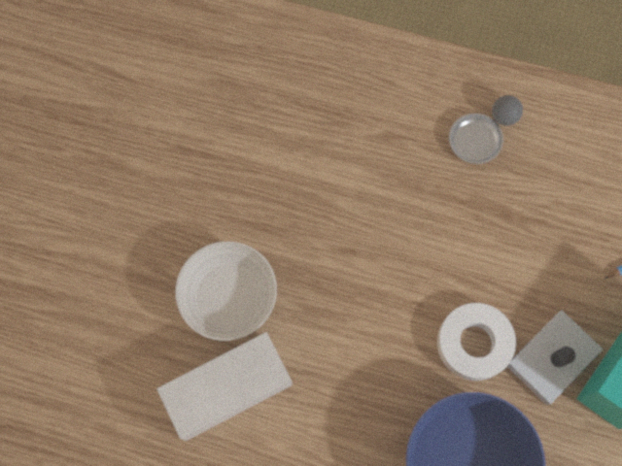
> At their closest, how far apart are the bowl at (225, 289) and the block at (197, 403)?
0.6 cm
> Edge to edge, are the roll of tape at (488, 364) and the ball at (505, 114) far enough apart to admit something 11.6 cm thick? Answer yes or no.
Yes
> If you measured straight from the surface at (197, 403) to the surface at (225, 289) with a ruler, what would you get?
11.3 cm
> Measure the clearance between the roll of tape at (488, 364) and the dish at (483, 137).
13.9 cm
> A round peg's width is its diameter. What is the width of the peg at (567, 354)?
1.5 cm
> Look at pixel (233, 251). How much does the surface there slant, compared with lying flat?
59 deg
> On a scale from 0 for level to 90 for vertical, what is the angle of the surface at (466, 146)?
0 deg
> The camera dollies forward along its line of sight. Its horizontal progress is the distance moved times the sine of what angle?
16 deg
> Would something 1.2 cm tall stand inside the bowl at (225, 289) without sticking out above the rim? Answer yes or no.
Yes
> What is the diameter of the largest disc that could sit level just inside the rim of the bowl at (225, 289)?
8.8 cm
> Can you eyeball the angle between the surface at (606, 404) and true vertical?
1 deg
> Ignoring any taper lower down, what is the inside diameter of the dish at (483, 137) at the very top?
4.9 cm
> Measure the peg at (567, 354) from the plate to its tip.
2.8 cm
